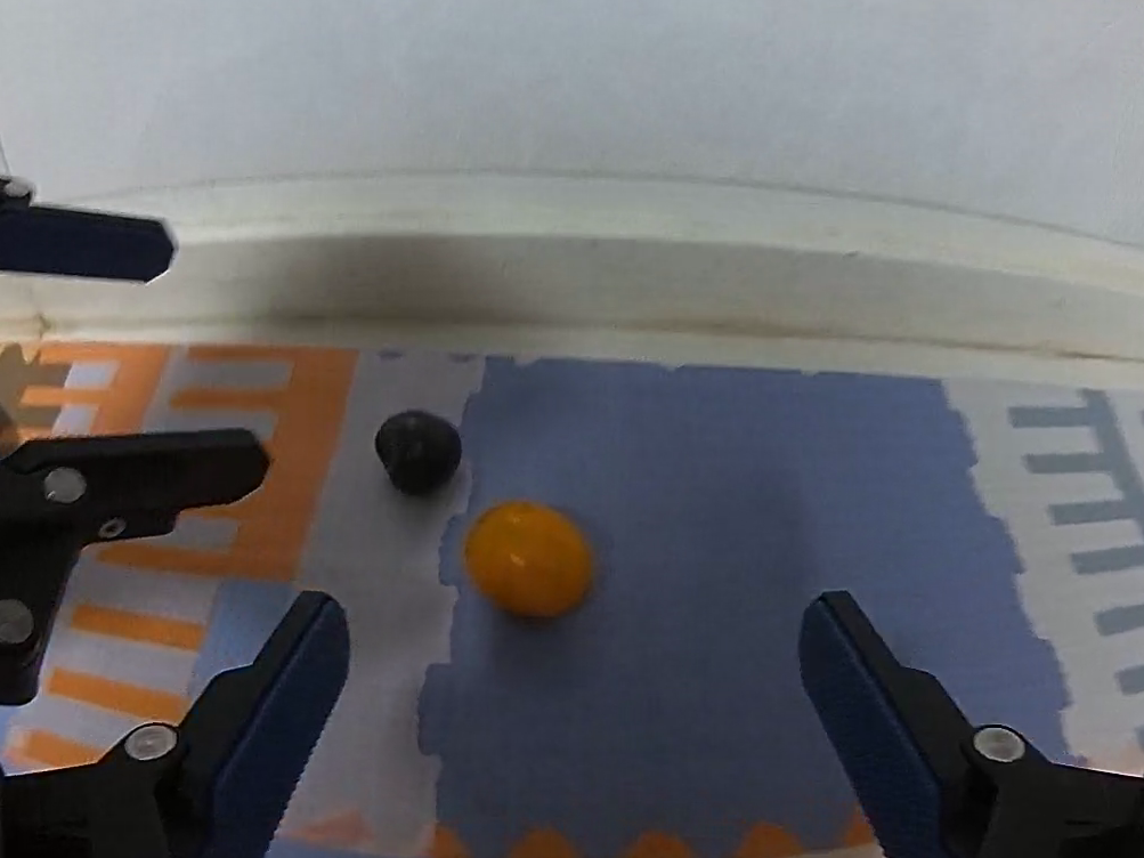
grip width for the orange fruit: 0.04 m.
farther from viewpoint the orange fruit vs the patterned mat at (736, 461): The patterned mat.
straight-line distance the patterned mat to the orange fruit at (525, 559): 0.09 m.
